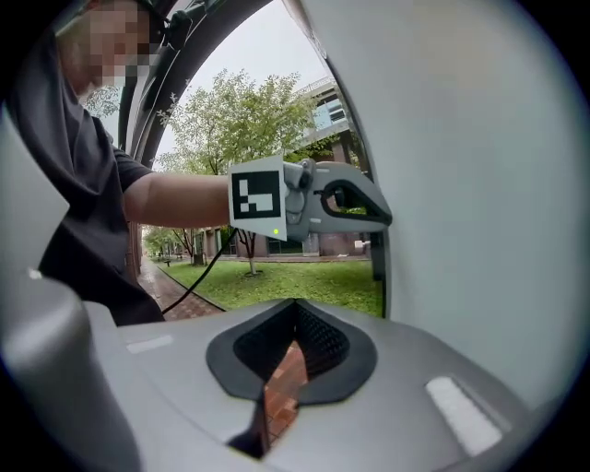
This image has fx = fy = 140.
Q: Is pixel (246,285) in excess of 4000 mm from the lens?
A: no
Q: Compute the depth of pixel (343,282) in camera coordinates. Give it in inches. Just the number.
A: 109.8
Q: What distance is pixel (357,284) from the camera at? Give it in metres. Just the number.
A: 2.555
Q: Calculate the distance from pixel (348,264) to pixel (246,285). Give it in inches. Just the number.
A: 127.0
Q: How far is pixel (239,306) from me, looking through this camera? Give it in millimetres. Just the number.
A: 2169
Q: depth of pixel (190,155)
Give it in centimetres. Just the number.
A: 302.1
